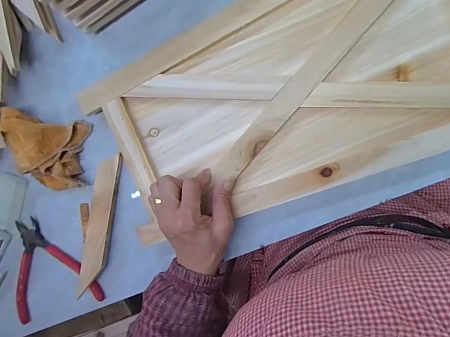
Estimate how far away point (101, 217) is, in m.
0.378
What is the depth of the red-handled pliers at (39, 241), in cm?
41.9
